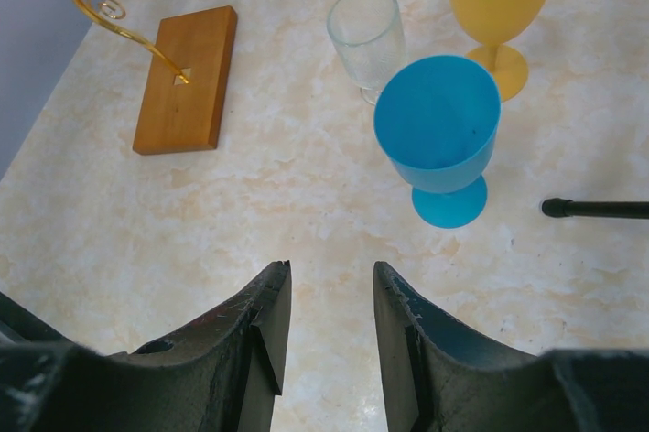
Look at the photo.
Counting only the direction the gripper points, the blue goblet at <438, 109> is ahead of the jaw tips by 179 millimeters.
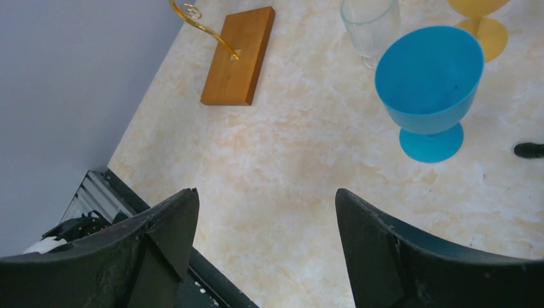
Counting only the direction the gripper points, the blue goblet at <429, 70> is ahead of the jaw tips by 166 millimeters.
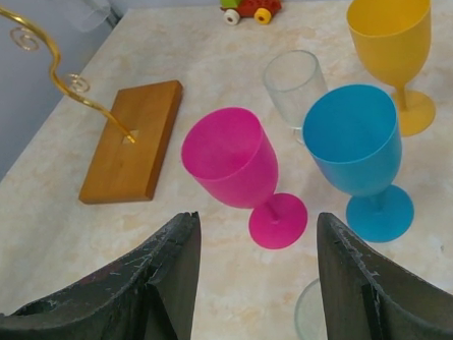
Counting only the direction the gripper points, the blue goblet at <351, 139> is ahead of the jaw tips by 210 millimeters.
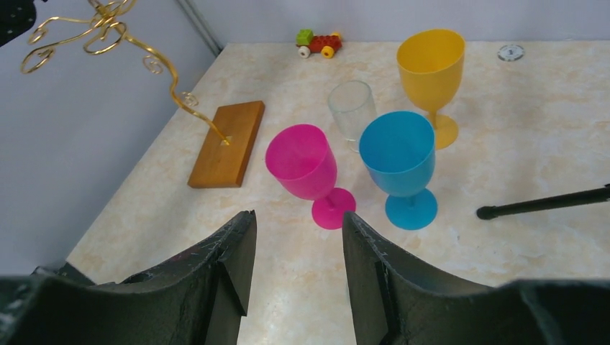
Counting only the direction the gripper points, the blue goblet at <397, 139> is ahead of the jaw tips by 197 millimeters.
